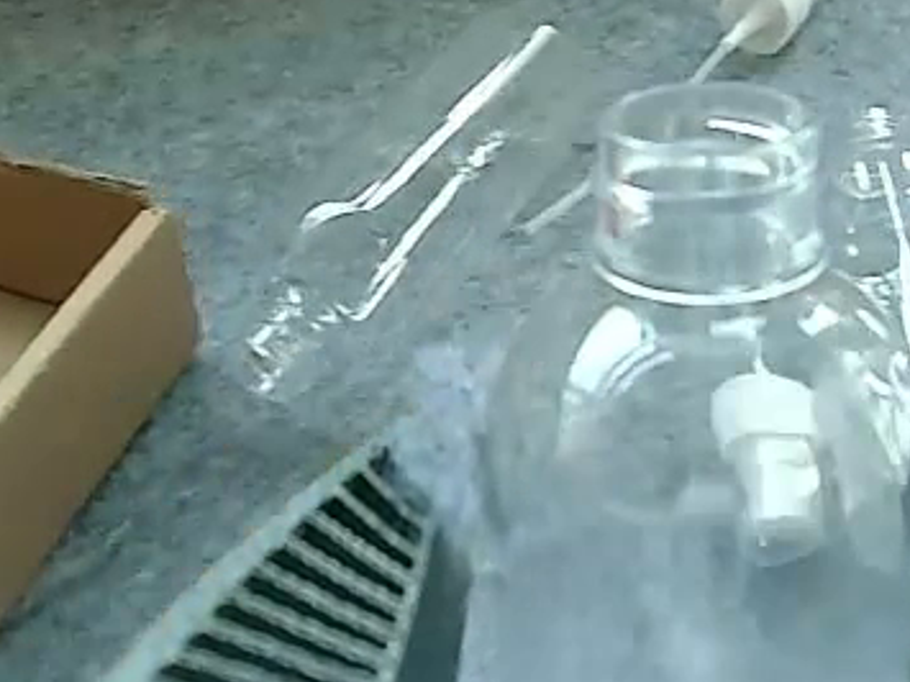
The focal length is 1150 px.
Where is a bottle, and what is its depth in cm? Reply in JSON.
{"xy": [721, 442], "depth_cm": 10.6}
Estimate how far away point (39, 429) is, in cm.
20.6
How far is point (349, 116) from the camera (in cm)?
32.0
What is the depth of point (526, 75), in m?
0.336
